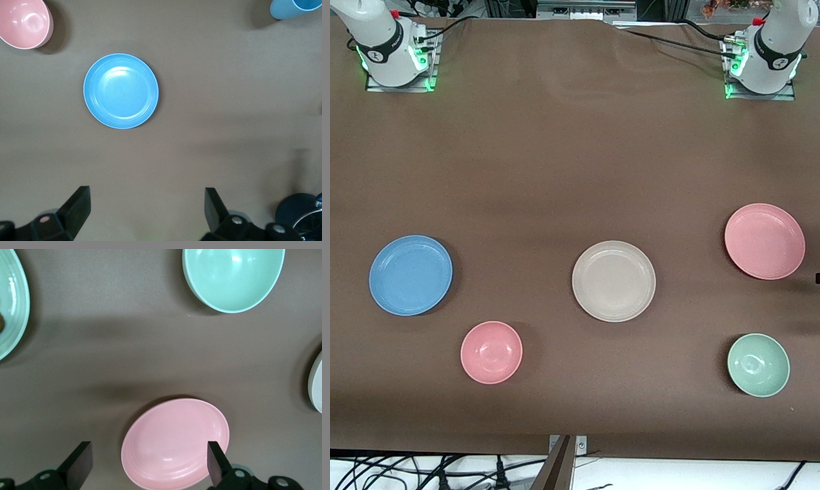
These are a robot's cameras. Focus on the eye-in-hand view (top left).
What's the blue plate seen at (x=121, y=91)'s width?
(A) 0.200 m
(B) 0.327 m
(A) 0.200 m
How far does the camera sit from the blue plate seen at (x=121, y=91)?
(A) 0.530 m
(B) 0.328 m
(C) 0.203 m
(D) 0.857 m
(A) 0.530 m
